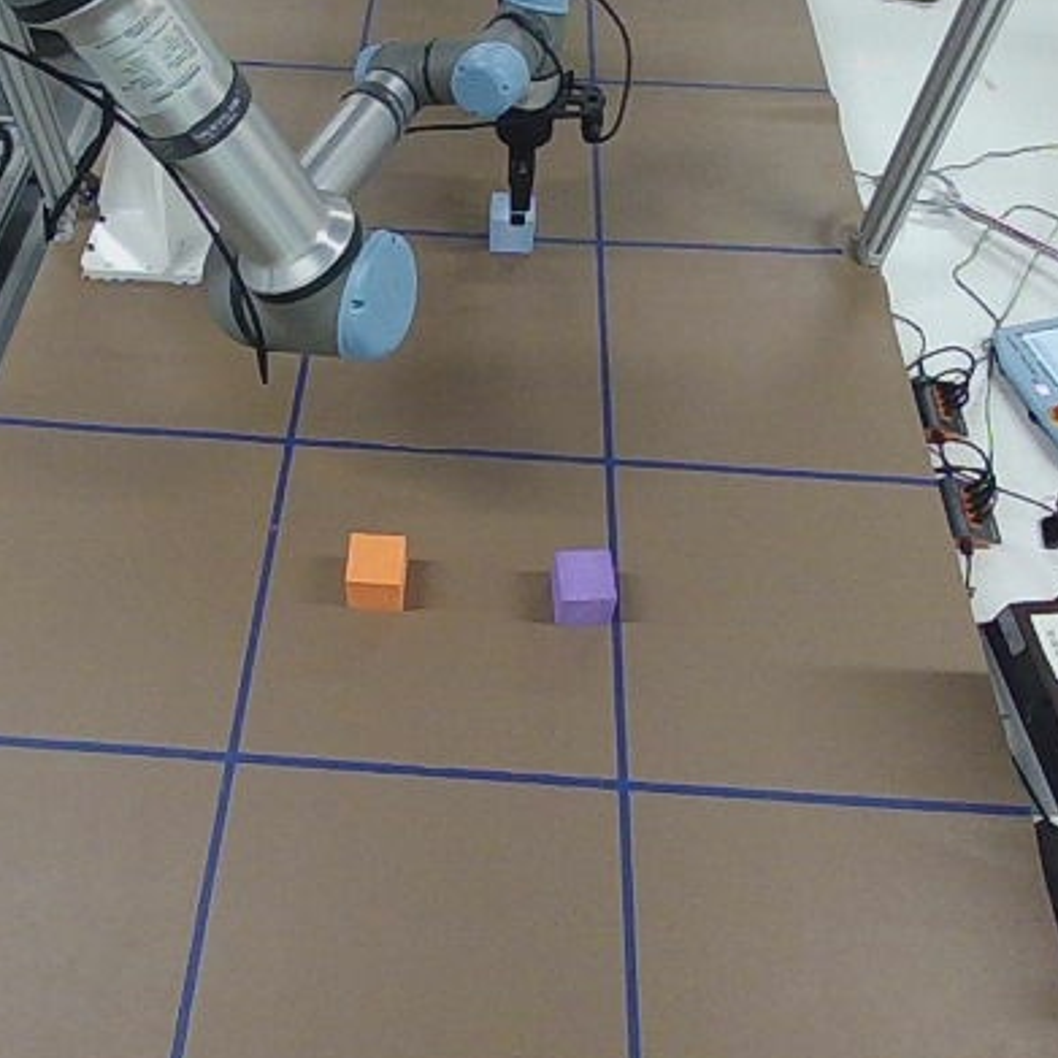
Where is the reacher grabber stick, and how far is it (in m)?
(940, 190), 1.678 m
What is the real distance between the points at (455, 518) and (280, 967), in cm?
51.1
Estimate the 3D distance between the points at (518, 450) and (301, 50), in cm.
92.0
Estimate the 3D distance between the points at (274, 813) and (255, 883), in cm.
6.7
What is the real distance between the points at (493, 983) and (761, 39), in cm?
160.0
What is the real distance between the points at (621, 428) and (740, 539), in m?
0.204
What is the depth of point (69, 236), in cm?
145.0
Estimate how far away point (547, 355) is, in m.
1.328
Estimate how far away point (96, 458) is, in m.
1.231
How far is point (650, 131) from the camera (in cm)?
161.5
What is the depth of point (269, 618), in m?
1.111
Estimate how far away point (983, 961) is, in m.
0.910
